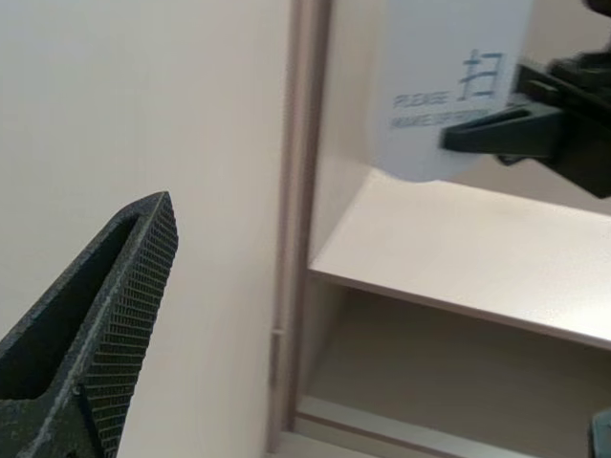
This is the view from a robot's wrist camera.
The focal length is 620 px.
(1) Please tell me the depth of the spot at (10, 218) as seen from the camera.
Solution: Approximately 0.357 meters.
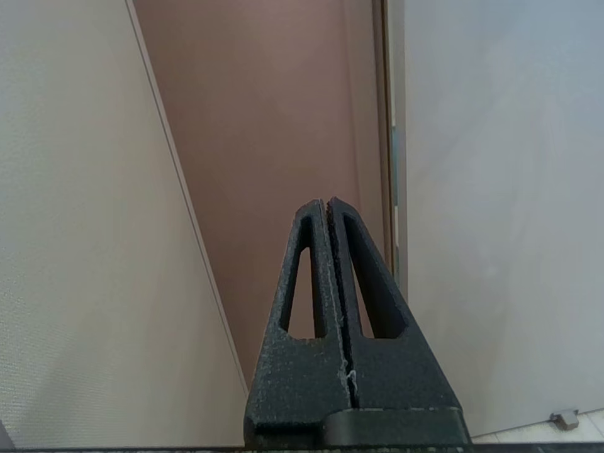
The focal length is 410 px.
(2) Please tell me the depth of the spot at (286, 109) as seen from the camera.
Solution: Approximately 0.570 meters.
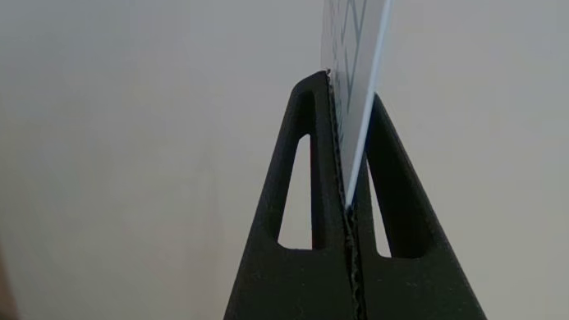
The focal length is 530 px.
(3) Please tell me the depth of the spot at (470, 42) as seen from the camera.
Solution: Approximately 0.313 meters.
